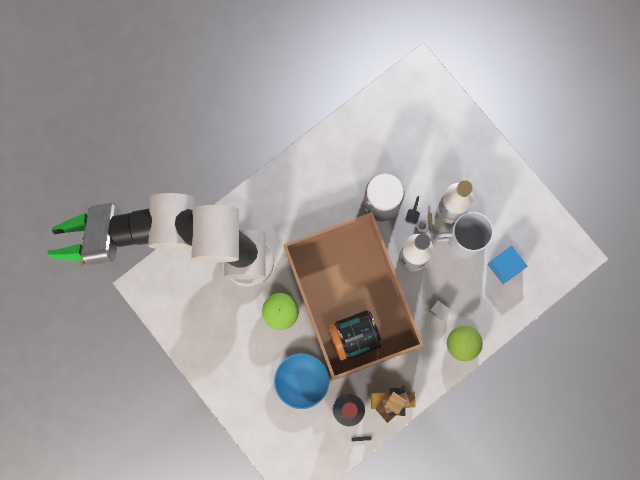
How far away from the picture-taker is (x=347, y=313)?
2.17 metres

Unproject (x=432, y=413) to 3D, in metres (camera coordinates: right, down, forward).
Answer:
(0.334, 0.515, 2.996)

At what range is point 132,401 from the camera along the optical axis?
3006mm

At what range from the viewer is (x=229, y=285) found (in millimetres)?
2183

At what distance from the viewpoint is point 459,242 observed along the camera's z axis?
2.19m

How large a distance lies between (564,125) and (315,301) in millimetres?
1324

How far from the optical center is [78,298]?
3055 mm

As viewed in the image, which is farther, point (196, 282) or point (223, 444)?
point (223, 444)

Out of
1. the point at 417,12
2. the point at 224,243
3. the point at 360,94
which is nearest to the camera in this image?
the point at 224,243

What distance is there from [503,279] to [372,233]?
0.975 feet

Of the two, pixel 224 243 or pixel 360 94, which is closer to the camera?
pixel 224 243

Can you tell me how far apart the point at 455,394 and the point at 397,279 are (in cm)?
100.3

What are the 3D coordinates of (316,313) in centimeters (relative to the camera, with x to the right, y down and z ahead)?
(-0.8, 15.8, 216.9)

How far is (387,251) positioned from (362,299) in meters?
0.13

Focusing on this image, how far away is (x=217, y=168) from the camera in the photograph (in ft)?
10.23

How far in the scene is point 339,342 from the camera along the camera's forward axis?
2079 millimetres

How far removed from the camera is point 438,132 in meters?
2.23
